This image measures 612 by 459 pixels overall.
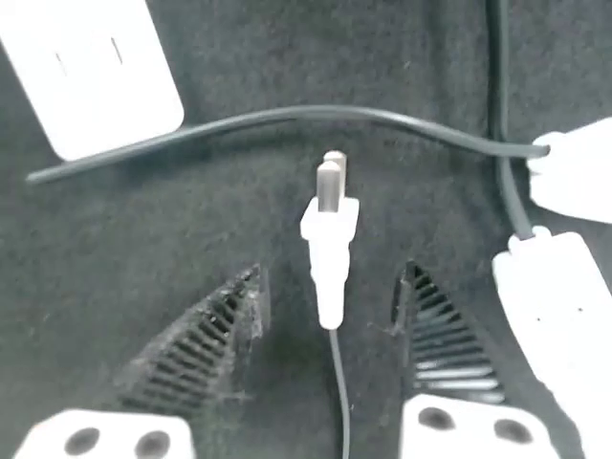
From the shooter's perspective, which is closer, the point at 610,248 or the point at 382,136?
the point at 382,136

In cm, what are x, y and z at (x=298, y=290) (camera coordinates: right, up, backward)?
(-0.1, -2.3, -14.6)

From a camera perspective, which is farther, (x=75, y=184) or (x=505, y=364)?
(x=75, y=184)

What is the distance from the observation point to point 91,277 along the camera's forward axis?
134 mm

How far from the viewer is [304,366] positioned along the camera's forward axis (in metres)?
0.157

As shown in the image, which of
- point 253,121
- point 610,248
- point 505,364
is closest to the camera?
point 505,364

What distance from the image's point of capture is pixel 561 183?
12.9 centimetres

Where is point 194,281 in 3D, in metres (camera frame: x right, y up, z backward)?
(-0.034, -0.019, -0.140)

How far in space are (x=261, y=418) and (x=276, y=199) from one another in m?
0.086

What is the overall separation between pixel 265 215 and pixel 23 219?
0.069 m

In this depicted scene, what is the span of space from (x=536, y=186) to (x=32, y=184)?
14.9 cm

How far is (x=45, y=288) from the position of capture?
0.438 ft

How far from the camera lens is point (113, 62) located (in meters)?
0.112

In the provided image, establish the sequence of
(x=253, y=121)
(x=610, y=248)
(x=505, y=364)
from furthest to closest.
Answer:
(x=610, y=248) > (x=253, y=121) > (x=505, y=364)

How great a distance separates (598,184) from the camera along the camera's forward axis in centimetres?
12.4

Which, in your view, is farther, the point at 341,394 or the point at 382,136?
the point at 341,394

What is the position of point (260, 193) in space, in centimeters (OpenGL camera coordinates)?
(-1.2, 0.9, -13.3)

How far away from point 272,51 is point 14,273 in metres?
0.100

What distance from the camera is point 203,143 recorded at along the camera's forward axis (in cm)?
12.5

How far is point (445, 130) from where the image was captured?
130 mm

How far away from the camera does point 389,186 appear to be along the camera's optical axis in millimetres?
138

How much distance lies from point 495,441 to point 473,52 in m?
0.103

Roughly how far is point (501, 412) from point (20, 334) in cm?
13.8
